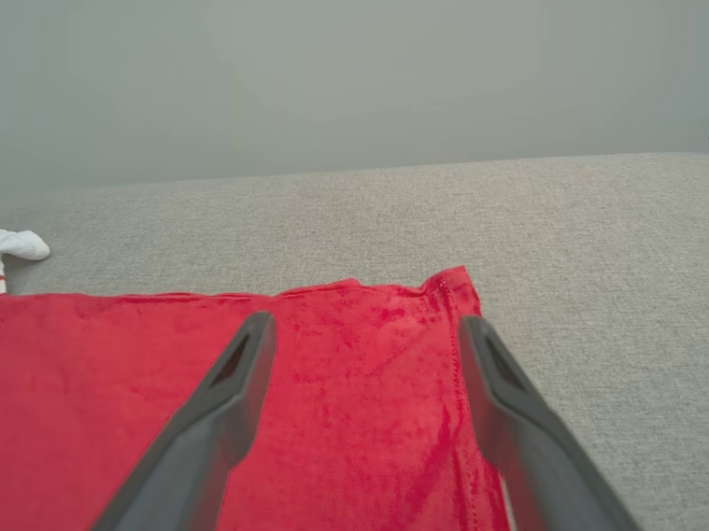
Q: Distance of the pale wall located at (x=313, y=53) from camera < 10 in?
A: No
Q: Range to point (x=6, y=417), in inches?
A: 8.0 in
Q: Estimate the extra distance from the camera to point (x=378, y=340) compared with point (x=236, y=500). Measure in inches.
A: 2.0 in
Q: Estimate, in the real 3D scene, the distance from point (x=6, y=417) to point (x=300, y=447). Measure in inches.
A: 5.5 in
Q: From the camera, how far is point (x=319, y=235), in inches?
A: 12.0 in
Q: Identify whichever of point (x=542, y=95) and point (x=162, y=292) lies farther from the camera.
A: Point (x=542, y=95)
Q: How far from the camera would you say point (x=300, y=447) is, in inches?
A: 7.2 in
